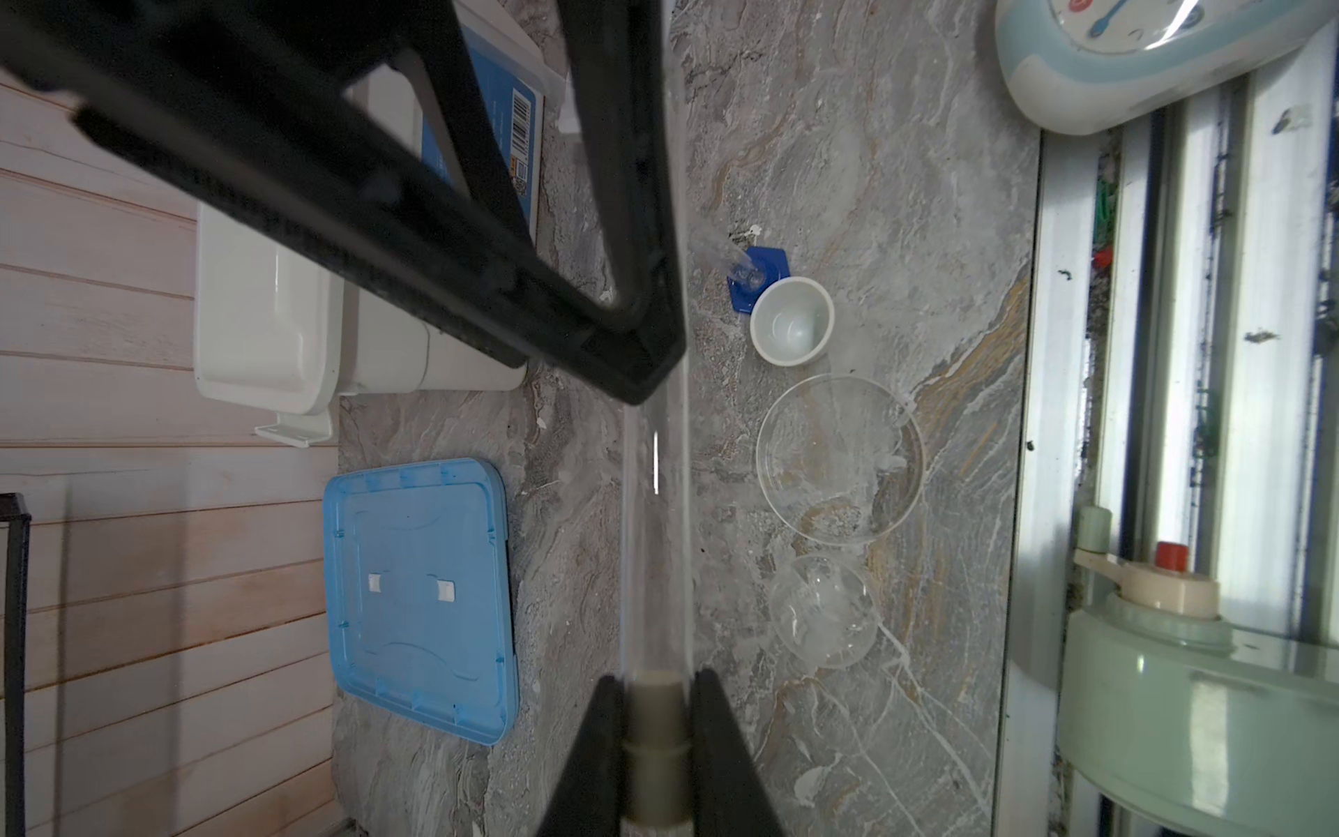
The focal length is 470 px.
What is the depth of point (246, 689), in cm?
54.6
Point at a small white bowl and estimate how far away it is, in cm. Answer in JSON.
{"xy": [792, 318], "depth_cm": 28.4}
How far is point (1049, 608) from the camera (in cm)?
23.5
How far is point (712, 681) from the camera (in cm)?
8.9
